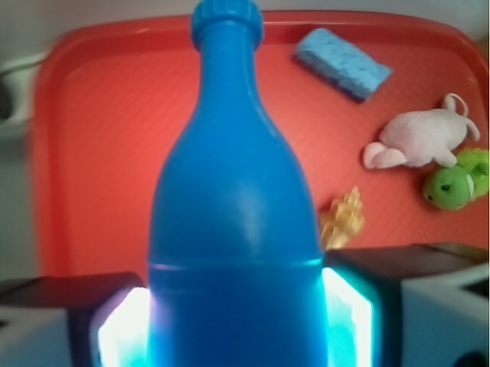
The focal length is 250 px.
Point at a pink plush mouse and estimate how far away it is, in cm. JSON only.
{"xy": [421, 137], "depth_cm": 15.9}
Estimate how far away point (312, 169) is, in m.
0.18
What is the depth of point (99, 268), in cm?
17.4
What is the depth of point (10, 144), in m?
0.17
